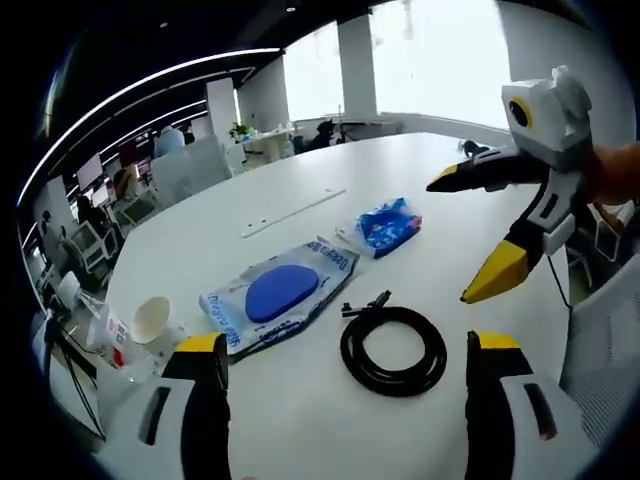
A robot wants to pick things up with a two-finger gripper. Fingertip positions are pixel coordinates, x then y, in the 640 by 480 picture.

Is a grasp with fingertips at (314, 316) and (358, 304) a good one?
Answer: No

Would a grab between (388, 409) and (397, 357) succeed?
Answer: Yes

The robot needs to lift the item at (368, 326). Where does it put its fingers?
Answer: [[330, 359], [381, 351]]

